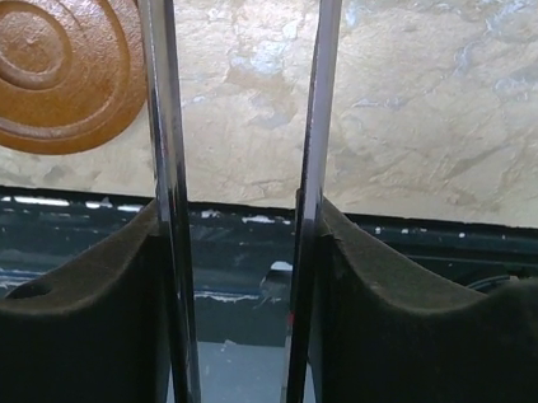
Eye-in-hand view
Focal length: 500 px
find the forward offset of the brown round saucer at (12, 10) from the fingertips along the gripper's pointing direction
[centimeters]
8.8
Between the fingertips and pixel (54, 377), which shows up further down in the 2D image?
pixel (54, 377)
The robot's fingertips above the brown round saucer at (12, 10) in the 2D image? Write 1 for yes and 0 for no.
0
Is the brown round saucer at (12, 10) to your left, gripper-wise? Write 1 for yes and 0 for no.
1
